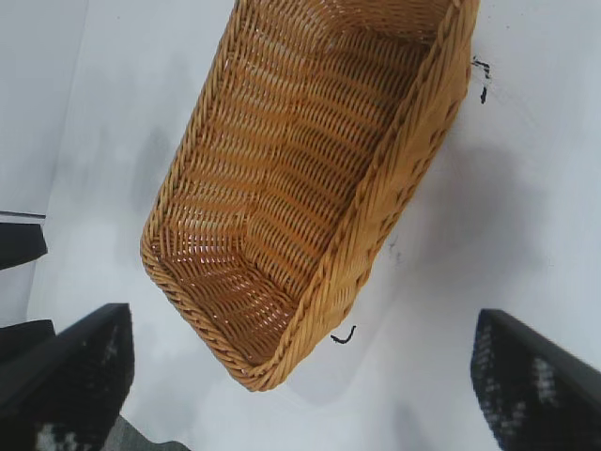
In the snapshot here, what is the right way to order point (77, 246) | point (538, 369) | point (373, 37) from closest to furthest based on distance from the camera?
point (538, 369) < point (373, 37) < point (77, 246)

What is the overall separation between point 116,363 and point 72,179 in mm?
640

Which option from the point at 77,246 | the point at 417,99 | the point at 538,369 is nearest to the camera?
the point at 538,369

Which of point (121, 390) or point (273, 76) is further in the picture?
point (273, 76)

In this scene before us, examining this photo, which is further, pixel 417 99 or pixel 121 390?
pixel 417 99

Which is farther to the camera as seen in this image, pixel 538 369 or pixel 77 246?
pixel 77 246

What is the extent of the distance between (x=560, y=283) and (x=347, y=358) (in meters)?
0.16

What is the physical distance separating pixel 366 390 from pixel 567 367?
289 mm

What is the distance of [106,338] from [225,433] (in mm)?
390

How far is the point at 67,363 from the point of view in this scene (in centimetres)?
9.0

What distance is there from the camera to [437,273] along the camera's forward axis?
33.4 cm

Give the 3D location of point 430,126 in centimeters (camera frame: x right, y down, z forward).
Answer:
(7.2, -5.2, 28.7)

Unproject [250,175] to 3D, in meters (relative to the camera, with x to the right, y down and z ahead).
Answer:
(-0.053, -0.035, 0.434)

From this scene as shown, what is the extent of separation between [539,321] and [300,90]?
0.853 feet

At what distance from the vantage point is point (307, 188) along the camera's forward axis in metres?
0.41

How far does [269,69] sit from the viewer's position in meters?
0.40

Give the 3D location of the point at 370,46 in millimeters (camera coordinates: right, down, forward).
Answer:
(49, -134, 387)

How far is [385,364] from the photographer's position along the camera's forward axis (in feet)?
1.16

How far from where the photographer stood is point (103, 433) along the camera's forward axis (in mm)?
106

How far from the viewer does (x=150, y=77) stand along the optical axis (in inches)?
22.79

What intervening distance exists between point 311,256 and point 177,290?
4.37 inches

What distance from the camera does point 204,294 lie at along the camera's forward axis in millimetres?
379

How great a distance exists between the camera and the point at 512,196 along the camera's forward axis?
12.11 inches
